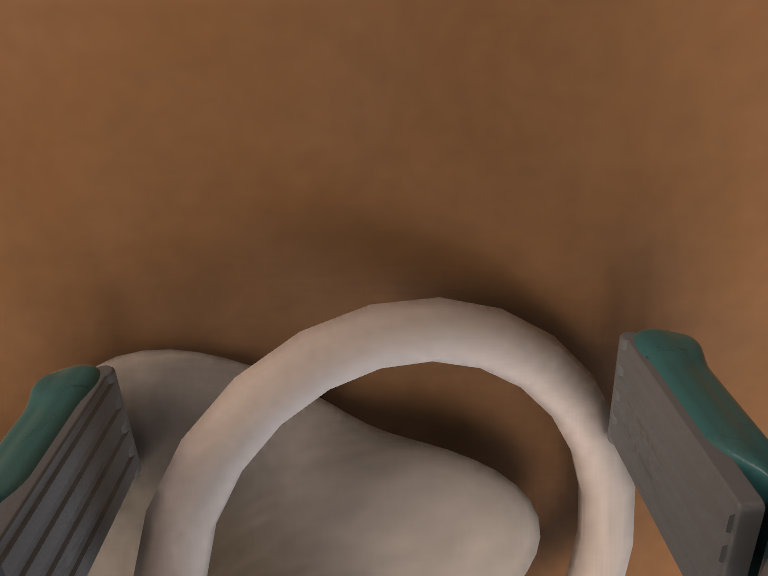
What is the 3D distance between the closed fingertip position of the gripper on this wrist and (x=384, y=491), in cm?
2.0

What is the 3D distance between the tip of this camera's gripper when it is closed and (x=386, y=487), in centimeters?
1.9

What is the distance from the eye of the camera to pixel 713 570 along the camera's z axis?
99mm

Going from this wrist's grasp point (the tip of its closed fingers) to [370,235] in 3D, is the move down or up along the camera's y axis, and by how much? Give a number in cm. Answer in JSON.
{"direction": "up", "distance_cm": 3.2}

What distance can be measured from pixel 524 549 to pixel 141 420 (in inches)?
3.24

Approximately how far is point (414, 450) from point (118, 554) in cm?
6.2

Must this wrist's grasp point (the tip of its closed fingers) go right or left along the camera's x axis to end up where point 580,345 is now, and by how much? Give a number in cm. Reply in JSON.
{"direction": "right", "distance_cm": 4.3}

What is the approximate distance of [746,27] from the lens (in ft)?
0.389

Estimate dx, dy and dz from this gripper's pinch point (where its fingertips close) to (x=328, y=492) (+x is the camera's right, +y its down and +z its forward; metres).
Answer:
(-0.008, 0.019, 0.007)

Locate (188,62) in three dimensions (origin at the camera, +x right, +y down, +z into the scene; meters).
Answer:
(-0.033, -0.038, 0.119)

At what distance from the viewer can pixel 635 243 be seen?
135 mm

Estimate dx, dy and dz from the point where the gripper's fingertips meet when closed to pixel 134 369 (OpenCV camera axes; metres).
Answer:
(-0.046, -0.006, 0.006)

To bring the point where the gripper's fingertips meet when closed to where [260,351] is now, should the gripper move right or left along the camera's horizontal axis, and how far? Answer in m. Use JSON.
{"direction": "left", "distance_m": 0.022}

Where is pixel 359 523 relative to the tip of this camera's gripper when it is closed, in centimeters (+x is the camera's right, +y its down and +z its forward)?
(-0.2, 2.5, 0.7)

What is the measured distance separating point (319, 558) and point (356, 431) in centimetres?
2.6

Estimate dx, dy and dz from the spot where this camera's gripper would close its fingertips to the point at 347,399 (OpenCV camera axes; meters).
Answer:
(-0.005, 0.002, 0.015)

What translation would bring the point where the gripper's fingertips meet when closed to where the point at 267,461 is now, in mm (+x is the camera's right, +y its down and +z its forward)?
(-20, 13, 7)

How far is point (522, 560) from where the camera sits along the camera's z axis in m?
0.149

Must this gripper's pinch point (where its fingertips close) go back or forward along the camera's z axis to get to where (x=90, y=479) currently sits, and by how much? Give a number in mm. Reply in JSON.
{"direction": "back", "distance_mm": 18}

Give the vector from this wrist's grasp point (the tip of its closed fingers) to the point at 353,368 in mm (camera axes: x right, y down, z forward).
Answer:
(-2, -8, -14)
